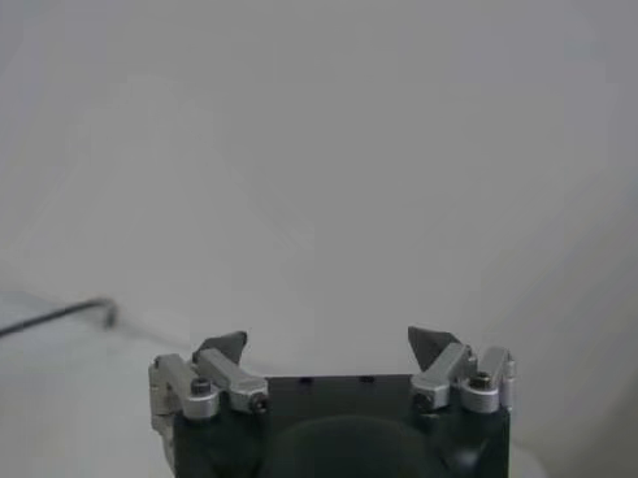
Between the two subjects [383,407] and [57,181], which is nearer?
[383,407]

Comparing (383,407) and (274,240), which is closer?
(383,407)

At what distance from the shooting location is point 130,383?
436 millimetres

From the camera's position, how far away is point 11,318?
49.7 centimetres

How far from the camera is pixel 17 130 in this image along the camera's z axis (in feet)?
1.388

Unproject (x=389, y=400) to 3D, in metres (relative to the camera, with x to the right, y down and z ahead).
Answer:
(0.025, 0.058, 0.151)

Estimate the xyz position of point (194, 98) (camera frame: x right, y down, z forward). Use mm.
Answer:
(-112, -127, 385)

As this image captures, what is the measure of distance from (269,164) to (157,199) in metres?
0.125

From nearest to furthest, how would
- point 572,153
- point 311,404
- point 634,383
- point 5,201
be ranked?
point 311,404, point 572,153, point 634,383, point 5,201

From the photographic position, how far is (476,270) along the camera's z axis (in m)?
0.398

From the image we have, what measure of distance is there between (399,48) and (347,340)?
0.284 metres

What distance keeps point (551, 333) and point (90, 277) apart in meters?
0.494

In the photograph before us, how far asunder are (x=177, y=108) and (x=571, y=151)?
340mm

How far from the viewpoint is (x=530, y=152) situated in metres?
0.353

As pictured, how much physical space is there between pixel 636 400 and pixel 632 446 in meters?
0.057

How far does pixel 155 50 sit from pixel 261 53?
97mm

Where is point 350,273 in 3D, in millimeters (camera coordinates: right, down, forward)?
(31, 34, 422)

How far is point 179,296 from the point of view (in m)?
0.474

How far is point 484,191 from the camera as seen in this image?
371mm

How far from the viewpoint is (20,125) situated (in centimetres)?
42.0

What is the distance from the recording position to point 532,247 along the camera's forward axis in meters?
0.380

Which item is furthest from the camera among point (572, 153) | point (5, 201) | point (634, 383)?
point (5, 201)

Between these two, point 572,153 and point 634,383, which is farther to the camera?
point 634,383
